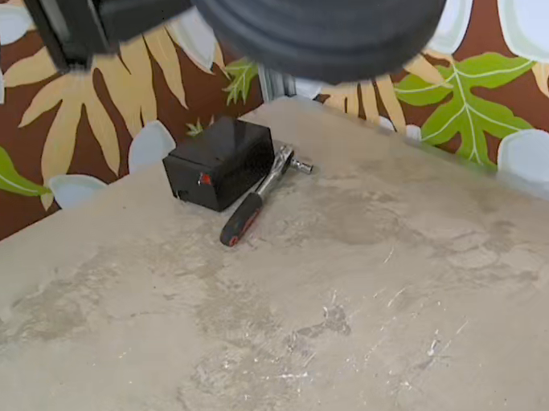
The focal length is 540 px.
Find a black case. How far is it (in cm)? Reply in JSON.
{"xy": [222, 160], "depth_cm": 55.9}
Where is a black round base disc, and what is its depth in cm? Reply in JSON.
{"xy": [329, 7], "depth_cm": 20.5}
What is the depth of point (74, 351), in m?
0.447
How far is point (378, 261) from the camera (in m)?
0.495
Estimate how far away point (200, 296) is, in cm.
48.1
